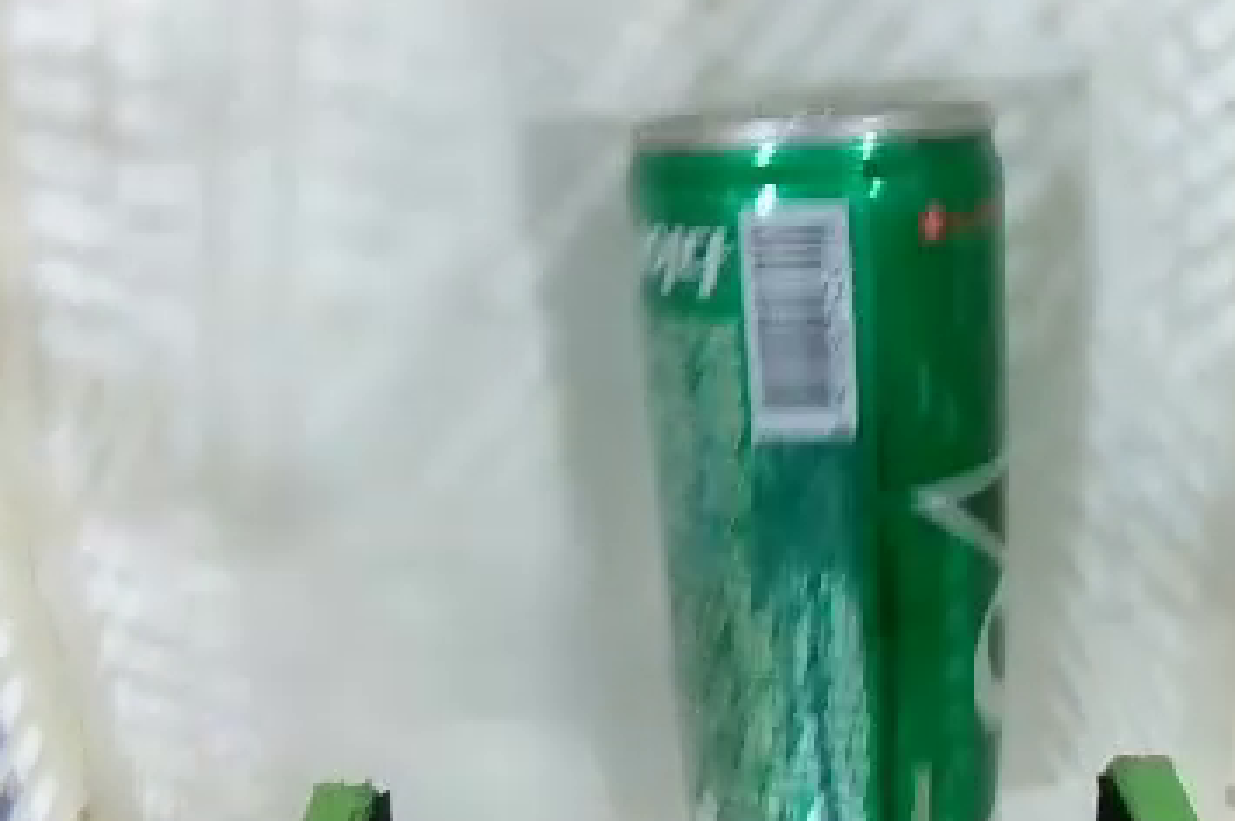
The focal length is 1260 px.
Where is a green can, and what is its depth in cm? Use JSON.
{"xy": [826, 252], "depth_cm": 15.0}
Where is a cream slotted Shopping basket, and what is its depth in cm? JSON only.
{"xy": [168, 8], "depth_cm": 18.3}
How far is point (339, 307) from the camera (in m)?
0.201
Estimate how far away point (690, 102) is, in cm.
19.3
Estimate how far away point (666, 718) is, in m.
0.228
